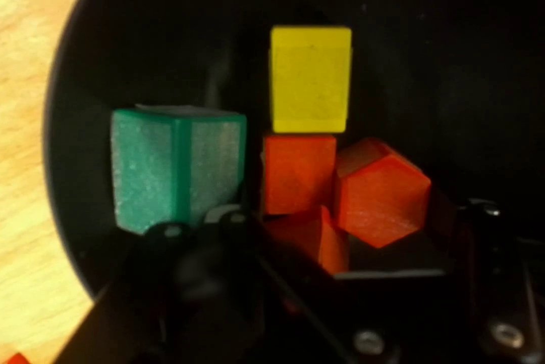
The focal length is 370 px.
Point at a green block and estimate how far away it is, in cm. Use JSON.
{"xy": [146, 167], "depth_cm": 12.5}
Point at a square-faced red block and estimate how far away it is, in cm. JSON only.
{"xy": [300, 174], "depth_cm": 14.6}
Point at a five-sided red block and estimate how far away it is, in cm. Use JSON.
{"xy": [383, 202], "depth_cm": 14.3}
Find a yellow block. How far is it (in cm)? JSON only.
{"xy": [312, 81], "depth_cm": 13.0}
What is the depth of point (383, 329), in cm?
6.8
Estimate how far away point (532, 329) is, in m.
0.070
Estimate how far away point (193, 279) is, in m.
0.098
